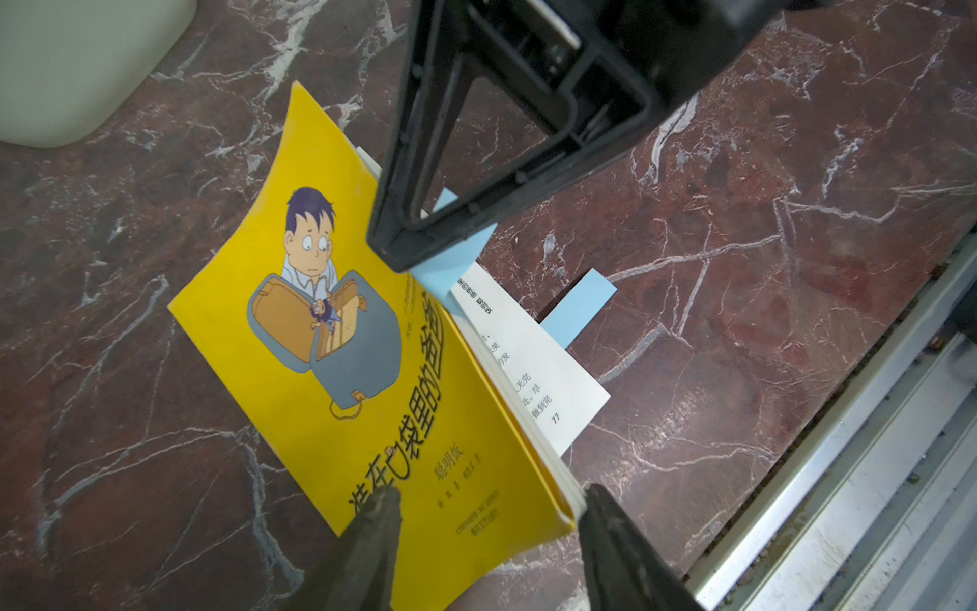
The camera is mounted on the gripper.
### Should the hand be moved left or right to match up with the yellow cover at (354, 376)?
My answer: left.

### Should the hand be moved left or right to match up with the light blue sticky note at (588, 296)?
My answer: right.

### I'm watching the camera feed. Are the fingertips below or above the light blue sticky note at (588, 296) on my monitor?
The fingertips appear below the light blue sticky note at (588, 296) in the 2D image.

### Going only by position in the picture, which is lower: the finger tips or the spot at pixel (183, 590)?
In the picture, the spot at pixel (183, 590) appears lower than the finger tips.

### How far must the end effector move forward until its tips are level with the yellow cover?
Roughly 3 inches ahead of the tips.

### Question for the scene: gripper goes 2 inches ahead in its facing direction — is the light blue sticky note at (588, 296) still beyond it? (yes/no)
Yes

